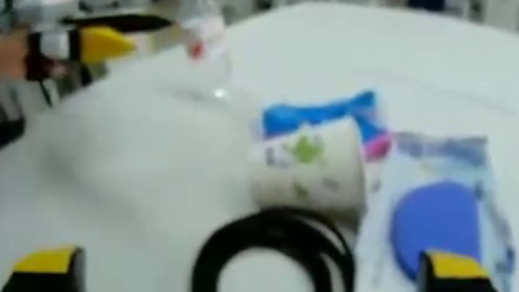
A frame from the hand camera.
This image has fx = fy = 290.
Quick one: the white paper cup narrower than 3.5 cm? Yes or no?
No
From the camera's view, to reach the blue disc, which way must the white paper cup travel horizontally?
Right
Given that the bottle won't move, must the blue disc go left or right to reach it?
Left
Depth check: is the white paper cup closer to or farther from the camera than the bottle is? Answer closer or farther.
Closer
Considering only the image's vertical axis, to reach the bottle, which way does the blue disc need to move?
Up
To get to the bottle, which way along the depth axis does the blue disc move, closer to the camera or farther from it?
Farther
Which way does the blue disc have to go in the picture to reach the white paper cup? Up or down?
Up
